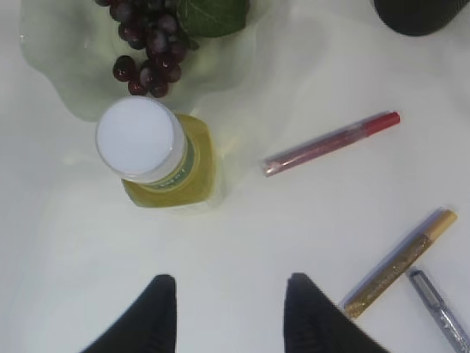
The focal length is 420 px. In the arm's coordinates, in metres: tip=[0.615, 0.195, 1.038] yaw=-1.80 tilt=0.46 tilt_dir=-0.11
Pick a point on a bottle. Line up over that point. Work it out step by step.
Bottle: pixel (137, 140)
Where the gripper would land: (241, 251)
Error right in the picture ≈ -0.047 m
Error up in the picture ≈ 0.061 m
Picture right, in the arm's axes = (cos(yaw), sin(yaw)) = (cos(-1.80), sin(-1.80)) = (-0.227, -0.974)
Picture up, in the arm's axes = (-sin(yaw), cos(yaw)) = (0.974, -0.227)
Move = error right × picture right + error up × picture up = -0.047 × (-0.227, -0.974) + 0.061 × (0.974, -0.227) = (0.070, 0.032) m
Target = tip + move = (0.615, 0.195) + (0.070, 0.032) = (0.685, 0.227) m
Length of the move = √(0.070² + 0.032²) = 0.077 m
Already lined up (within 0.02 m)? 0.077 ≥ 0.02, so no
